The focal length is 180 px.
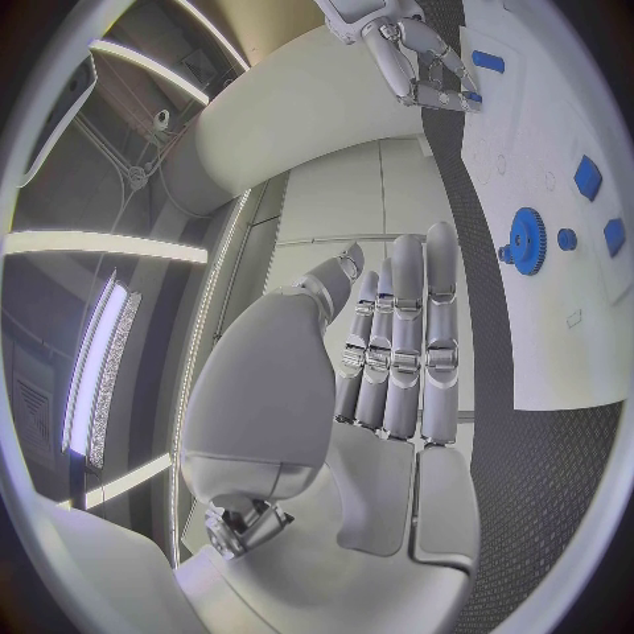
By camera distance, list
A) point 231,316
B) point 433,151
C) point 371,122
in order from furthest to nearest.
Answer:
point 231,316
point 371,122
point 433,151

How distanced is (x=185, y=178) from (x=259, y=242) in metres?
0.991

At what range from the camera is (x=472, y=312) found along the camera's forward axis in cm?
30.9

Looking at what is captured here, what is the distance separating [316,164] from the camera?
1587 mm

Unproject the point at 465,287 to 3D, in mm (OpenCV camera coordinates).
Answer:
(817, -143, 809)

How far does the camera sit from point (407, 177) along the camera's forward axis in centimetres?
117.4

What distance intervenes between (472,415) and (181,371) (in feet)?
6.980

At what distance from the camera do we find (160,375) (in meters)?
1.274

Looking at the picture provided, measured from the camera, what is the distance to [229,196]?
1.497 metres

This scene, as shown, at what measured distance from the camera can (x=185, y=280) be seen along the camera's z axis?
62.55 inches

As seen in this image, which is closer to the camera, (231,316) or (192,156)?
(192,156)

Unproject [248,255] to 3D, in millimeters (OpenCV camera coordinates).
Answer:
(-851, -607, 1999)

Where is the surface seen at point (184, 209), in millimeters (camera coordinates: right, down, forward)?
(-1540, -995, 1547)

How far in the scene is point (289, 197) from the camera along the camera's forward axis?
1.614 m

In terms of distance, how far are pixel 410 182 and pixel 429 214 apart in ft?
0.977

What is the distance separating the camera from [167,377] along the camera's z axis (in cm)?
132.6

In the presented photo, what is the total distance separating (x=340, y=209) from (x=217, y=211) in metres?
1.433

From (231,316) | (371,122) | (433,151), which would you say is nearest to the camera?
(433,151)

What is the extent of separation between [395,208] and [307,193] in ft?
2.708

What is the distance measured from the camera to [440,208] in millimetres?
1026

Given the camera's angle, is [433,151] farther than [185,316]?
No

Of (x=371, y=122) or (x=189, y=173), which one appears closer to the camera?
(x=371, y=122)

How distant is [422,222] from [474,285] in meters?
0.987
